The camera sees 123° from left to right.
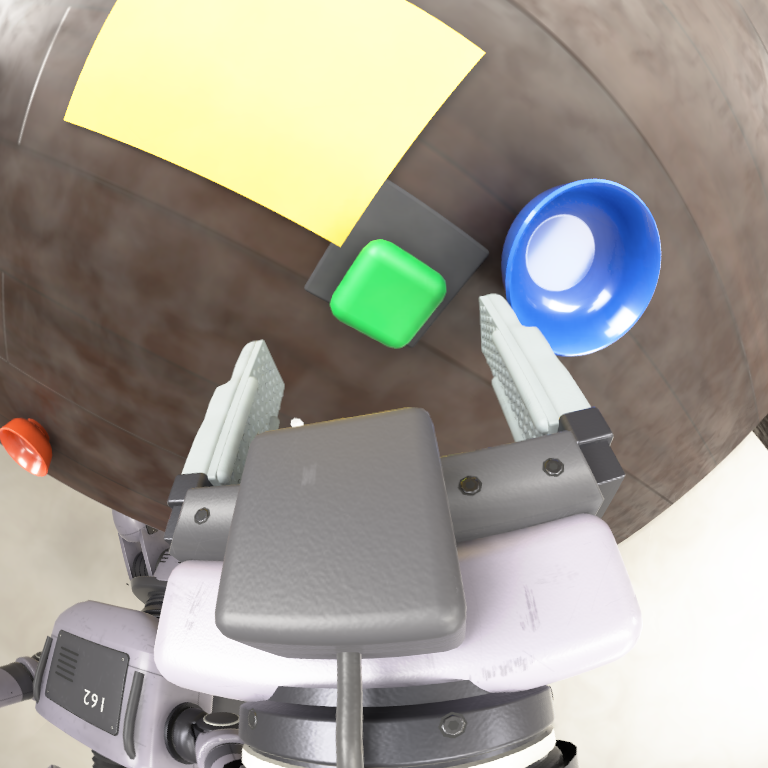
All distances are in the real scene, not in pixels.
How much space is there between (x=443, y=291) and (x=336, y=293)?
1.94 inches

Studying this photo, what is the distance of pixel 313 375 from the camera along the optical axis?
21.1 centimetres

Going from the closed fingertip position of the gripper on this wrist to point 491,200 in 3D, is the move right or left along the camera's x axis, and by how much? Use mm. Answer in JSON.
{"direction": "right", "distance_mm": 57}

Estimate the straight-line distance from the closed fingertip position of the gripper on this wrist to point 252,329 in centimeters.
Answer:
7.8

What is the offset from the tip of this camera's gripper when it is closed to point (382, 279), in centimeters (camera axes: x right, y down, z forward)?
(0.3, -2.7, -0.6)

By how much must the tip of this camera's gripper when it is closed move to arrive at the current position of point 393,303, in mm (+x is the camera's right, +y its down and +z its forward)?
(8, -18, 1)

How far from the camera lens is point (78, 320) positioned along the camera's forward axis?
171 mm

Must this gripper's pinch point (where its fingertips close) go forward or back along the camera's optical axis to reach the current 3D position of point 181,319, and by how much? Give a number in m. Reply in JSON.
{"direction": "forward", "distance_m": 0.024}

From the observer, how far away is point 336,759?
0.025 meters

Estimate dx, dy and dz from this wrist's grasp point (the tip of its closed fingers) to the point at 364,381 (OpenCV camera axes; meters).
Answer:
(-0.008, 0.017, 0.059)

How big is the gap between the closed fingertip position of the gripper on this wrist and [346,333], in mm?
43

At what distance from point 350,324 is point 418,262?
4.3 centimetres

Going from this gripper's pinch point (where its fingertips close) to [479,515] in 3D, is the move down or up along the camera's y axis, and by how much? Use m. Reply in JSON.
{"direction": "down", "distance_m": 0.043}

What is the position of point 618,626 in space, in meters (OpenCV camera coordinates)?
(0.037, 0.038, 0.039)

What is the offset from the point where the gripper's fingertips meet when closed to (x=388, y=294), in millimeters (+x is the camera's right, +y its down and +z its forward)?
(6, -21, -2)

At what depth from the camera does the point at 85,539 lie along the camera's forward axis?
1.293 meters

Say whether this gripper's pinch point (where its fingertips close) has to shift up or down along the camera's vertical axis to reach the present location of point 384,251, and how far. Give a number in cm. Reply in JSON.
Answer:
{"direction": "up", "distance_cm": 3.8}

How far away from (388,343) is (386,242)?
4.9 centimetres

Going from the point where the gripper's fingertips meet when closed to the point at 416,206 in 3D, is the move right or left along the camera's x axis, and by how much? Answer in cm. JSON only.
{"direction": "right", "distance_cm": 1.9}

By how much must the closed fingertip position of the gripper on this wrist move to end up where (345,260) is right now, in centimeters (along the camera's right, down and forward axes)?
(-1.5, -4.2, 1.1)
